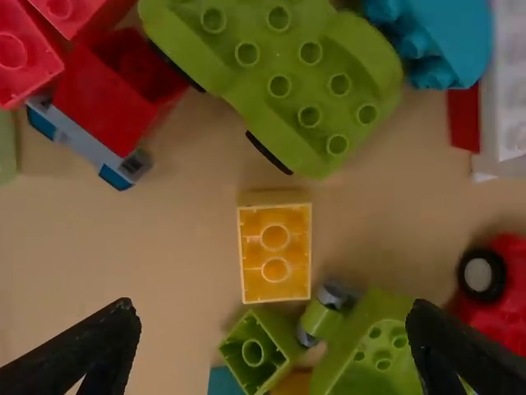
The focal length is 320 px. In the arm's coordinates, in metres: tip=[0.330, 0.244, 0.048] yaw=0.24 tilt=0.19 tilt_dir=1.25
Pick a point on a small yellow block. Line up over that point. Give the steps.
Small yellow block: pixel (276, 255)
Where the gripper would land: (259, 243)
Offset right in the picture ≈ 0.008 m
Offset up in the picture ≈ -0.006 m
Picture right, in the arm's axes = (cos(yaw), sin(yaw)) = (cos(0.24), sin(0.24)) = (0.971, 0.238)
Picture up, in the arm's axes = (-sin(yaw), cos(yaw)) = (-0.238, 0.971)
Move = offset right × picture right + offset up × picture up = 0.008 × (0.971, 0.238) + (-0.006) × (-0.238, 0.971) = (0.009, -0.004) m
Target = tip + move = (0.330, 0.244) + (0.009, -0.004) = (0.339, 0.240) m
Distance to move = √(0.009² + (-0.004)²) = 0.010 m
Lined up before moving (within 0.02 m)? 0.010 < 0.02, so yes
